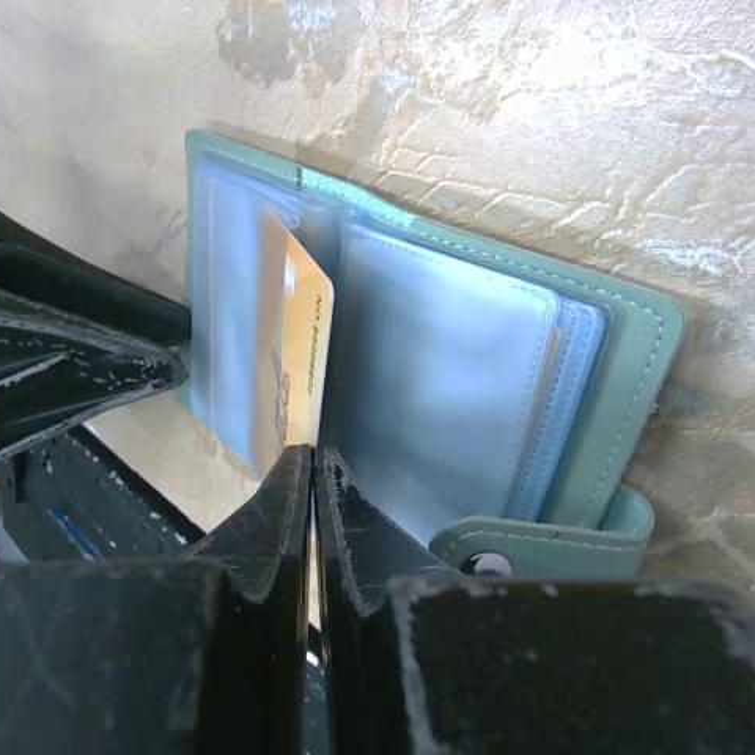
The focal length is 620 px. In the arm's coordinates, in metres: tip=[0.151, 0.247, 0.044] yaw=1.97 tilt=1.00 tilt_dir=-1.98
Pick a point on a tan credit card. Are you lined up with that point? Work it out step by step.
Tan credit card: at (294, 290)
Going straight down, the gripper lands at: (377, 441)
Gap right in the image ≈ -0.010 m
Gap up in the image ≈ 0.040 m
Image right, in the arm's axes = (cos(yaw), sin(yaw)) = (cos(1.97), sin(1.97)) = (-0.389, 0.921)
Image up, in the arm's axes = (-sin(yaw), cos(yaw)) = (-0.921, -0.389)
Move = gap right × image right + gap up × image up = -0.010 × (-0.389, 0.921) + 0.040 × (-0.921, -0.389) = (-0.033, -0.025) m
Target = tip + move = (0.151, 0.247) + (-0.033, -0.025) = (0.118, 0.222) m
Distance to move = √((-0.033)² + (-0.025)²) = 0.041 m
Lined up (within 0.02 m)? 0.041 ≥ 0.02, so no
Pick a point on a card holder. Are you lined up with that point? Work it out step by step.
Card holder: at (371, 236)
Going straight down, the gripper lands at: (377, 441)
Gap right in the image ≈ -0.002 m
Gap up in the image ≈ 0.053 m
Image right, in the arm's axes = (cos(yaw), sin(yaw)) = (cos(1.97), sin(1.97)) = (-0.389, 0.921)
Image up, in the arm's axes = (-sin(yaw), cos(yaw)) = (-0.921, -0.389)
Move = gap right × image right + gap up × image up = -0.002 × (-0.389, 0.921) + 0.053 × (-0.921, -0.389) = (-0.048, -0.022) m
Target = tip + move = (0.151, 0.247) + (-0.048, -0.022) = (0.103, 0.225) m
Distance to move = √((-0.048)² + (-0.022)²) = 0.053 m
Lined up (within 0.02 m)? 0.053 ≥ 0.02, so no
